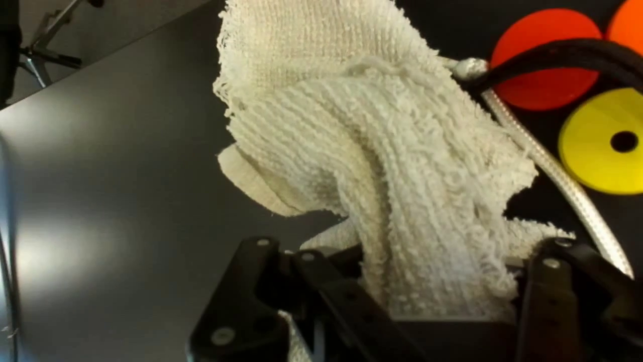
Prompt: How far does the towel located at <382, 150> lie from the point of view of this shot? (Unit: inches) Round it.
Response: ~5 in

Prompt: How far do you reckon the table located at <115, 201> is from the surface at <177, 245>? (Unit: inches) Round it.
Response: ~4 in

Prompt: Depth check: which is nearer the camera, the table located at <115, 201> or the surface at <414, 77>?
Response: The surface at <414, 77>

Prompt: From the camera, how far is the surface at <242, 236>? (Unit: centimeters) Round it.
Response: ~25 cm

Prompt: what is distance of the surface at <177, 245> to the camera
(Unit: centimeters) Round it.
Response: ~29 cm

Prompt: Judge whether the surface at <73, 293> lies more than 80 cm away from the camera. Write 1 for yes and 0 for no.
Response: 0

